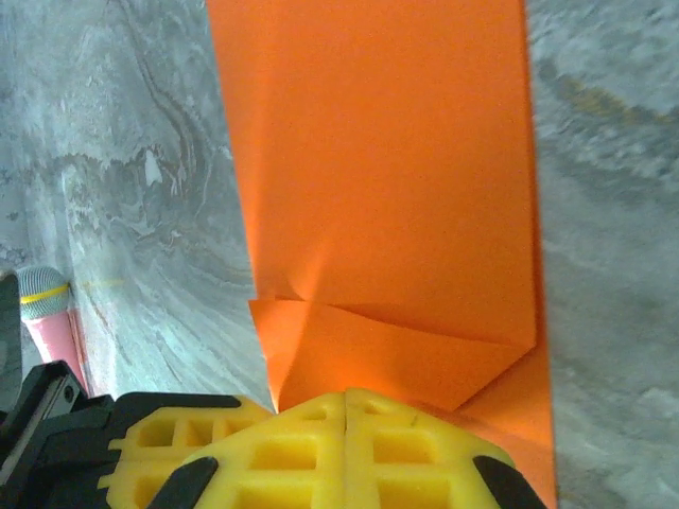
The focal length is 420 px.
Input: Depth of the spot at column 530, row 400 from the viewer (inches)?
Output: approx. 3.2 in
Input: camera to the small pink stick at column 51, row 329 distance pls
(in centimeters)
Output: approx. 41.4 cm
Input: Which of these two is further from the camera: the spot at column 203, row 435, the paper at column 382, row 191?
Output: the spot at column 203, row 435
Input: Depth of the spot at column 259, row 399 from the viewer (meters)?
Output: approx. 0.165 m
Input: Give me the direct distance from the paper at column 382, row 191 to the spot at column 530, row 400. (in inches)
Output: approx. 2.2 in
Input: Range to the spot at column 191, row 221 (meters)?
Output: approx. 0.183 m
